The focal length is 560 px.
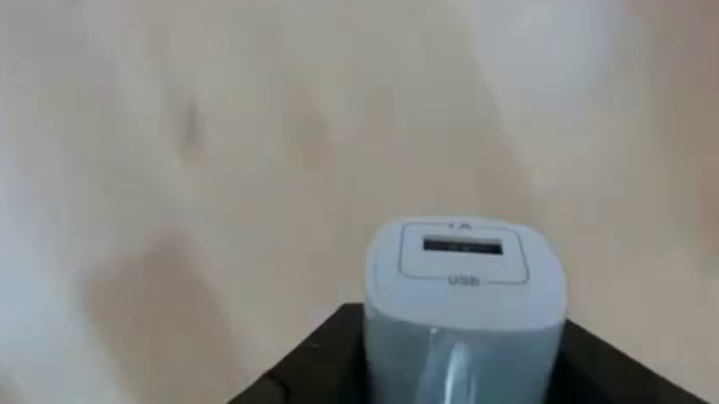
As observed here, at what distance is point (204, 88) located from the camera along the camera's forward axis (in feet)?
0.524

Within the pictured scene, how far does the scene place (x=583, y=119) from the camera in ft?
0.489

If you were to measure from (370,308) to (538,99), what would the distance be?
0.094 meters

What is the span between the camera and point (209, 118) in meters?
0.160

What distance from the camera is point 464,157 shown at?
154 mm

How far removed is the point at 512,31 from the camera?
0.149 m

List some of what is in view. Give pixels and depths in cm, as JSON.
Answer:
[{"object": "charger", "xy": [464, 344], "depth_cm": 7.3}]

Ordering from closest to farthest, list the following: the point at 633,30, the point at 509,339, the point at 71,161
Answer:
the point at 509,339
the point at 633,30
the point at 71,161

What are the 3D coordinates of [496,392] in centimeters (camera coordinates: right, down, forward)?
(1.9, 2.7, 7.6)

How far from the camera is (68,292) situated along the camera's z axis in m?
0.170

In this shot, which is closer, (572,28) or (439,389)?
(439,389)

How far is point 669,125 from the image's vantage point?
14.7 centimetres

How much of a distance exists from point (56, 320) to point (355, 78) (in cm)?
11.5

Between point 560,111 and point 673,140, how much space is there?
0.031 metres

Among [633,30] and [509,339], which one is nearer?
[509,339]

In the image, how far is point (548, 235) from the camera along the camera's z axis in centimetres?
15.3

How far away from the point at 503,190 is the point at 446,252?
7.2 cm

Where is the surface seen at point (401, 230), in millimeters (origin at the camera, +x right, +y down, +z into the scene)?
(7, 5, 92)
